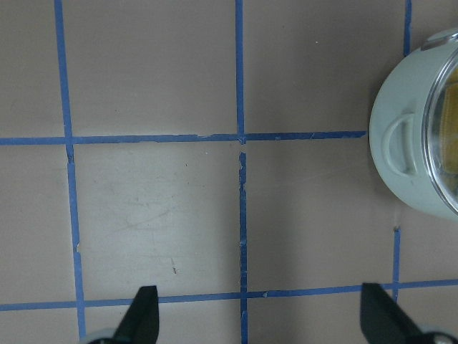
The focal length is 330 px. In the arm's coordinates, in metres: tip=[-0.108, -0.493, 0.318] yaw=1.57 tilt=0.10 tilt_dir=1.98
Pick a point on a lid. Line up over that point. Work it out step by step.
Lid: at (441, 118)
Going straight down, the gripper lands at: (221, 197)
Gap right in the image ≈ 0.235 m
Gap up in the image ≈ 0.096 m
Image right, in the arm's axes = (cos(yaw), sin(yaw)) = (cos(1.57), sin(1.57)) = (0.001, 1.000)
Image up, in the arm's axes = (-sin(yaw), cos(yaw)) = (-1.000, 0.001)
Move = gap right × image right + gap up × image up = 0.235 × (0.001, 1.000) + 0.096 × (-1.000, 0.001) = (-0.096, 0.235) m
New position = tip + move = (-0.108, -0.493) + (-0.096, 0.235) = (-0.204, -0.258) m
Length of the move = √((-0.096)² + 0.235²) = 0.254 m
Lined up already (within 0.02 m)? 0.254 ≥ 0.02, so no
